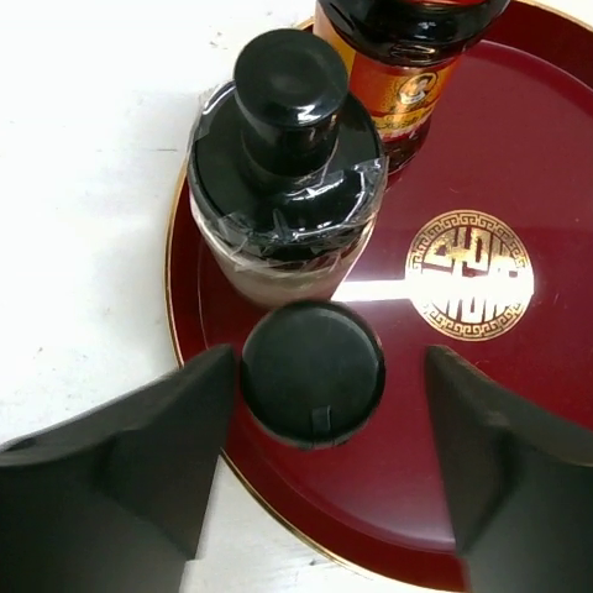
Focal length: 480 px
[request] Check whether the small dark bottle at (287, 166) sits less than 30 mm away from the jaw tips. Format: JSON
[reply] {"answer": false}
